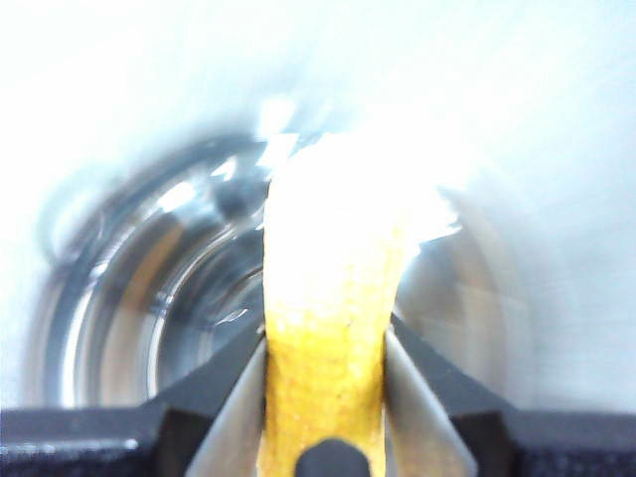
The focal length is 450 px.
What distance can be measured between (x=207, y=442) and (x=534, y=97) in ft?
1.195

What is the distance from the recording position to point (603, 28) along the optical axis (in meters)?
0.361

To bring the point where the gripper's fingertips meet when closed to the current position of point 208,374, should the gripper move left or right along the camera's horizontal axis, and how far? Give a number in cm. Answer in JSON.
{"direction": "left", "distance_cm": 2.5}

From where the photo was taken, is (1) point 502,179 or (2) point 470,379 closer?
(2) point 470,379

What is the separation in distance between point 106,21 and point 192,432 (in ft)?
1.506

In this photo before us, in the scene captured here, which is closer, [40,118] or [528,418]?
[528,418]

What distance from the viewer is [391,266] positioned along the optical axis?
0.110m

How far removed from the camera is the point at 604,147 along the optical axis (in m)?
0.344

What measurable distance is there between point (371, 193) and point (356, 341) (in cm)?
3.6

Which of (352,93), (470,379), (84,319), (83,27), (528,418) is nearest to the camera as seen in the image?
(528,418)

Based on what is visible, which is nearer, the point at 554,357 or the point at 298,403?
the point at 298,403

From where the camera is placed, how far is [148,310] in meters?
0.289

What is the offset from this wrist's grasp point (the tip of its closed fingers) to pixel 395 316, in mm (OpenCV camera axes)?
(21, -2, 1)

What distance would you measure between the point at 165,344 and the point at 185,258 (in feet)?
0.186

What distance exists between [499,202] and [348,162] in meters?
0.264

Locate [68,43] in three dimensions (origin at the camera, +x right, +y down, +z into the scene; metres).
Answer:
(-0.241, -0.182, 0.420)

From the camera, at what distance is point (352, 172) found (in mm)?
107

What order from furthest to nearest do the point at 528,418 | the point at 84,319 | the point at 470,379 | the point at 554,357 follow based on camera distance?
the point at 554,357 → the point at 84,319 → the point at 470,379 → the point at 528,418

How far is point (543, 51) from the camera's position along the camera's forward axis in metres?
0.363

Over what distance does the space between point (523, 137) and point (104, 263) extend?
31.9 cm

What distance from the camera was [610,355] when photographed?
0.315m

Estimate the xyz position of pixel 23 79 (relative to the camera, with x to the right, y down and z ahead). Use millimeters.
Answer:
(-278, -145, 412)

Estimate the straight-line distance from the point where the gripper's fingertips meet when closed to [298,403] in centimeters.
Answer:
2.8

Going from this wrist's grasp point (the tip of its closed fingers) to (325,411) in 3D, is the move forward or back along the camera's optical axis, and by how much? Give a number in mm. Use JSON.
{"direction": "back", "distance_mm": 24}

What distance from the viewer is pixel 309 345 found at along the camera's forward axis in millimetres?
108

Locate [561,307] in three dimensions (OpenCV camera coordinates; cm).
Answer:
(16.9, 5.0, 32.3)

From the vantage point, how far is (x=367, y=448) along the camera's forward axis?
11.6cm
